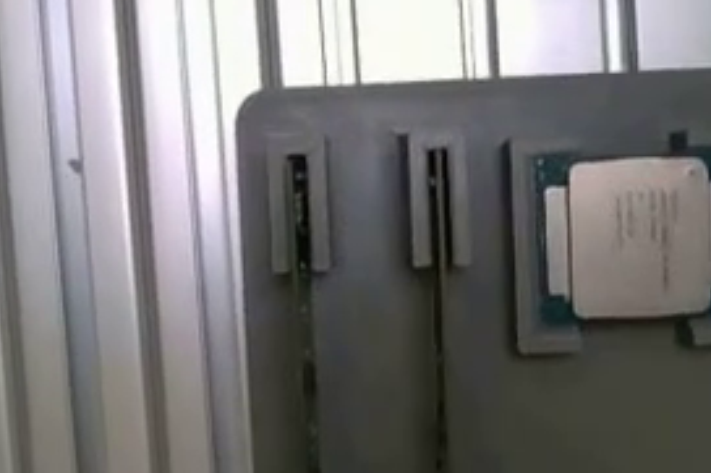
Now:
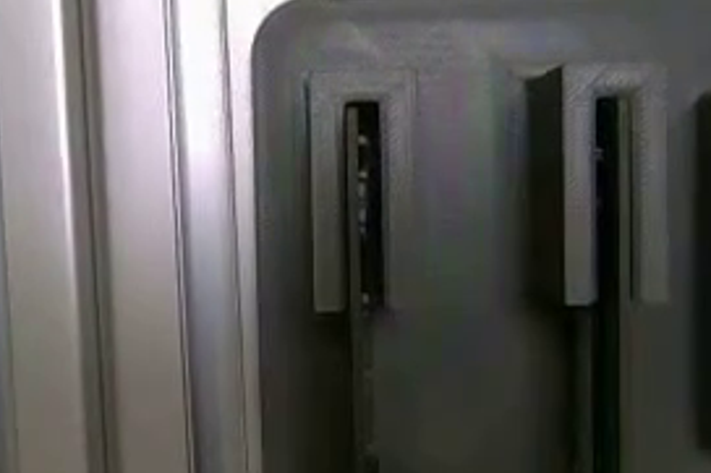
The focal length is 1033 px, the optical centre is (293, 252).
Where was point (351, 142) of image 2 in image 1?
[291, 178]
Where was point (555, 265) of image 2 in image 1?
[408, 244]
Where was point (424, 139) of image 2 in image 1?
[338, 172]
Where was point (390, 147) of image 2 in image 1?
[313, 181]
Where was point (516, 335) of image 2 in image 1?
[396, 287]
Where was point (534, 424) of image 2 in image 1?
[408, 340]
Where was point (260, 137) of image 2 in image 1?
[240, 172]
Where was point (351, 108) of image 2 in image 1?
[289, 159]
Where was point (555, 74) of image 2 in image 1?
[407, 134]
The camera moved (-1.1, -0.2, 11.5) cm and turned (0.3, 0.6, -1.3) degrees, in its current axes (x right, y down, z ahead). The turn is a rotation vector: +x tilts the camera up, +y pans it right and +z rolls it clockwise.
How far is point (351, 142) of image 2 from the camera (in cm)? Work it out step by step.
In image 1: (291, 178)
Lens distortion: small
With the camera's turn undone = (291, 178) rotated by (-0.3, -0.6, 1.3) degrees = (282, 183)
Parallax in x = 282 − 351 = -69 px
Pixels from centre = 282 − 293 = -11 px
Depth = (focal length × move right − pixels from centre × move ahead) / parallax = (1033 × (-1.1) − (-11) × 11.5) / (-69) = (-1136.3 − (-126.5)) / (-69) = -1009.8 / (-69) = 14.6 cm
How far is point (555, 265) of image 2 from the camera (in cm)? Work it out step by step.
In image 1: (408, 244)
Lens distortion: small
With the camera's turn undone = (408, 244) rotated by (-0.3, -0.6, 1.3) degrees = (397, 252)
Parallax in x = 397 − 555 = -158 px
Pixels from centre = 397 − 293 = 104 px
Depth = (focal length × move right − pixels from centre × move ahead) / parallax = (1033 × (-1.1) − 104 × 11.5) / (-158) = (-1136.3 − 1196) / (-158) = -2332.3 / (-158) = 14.8 cm
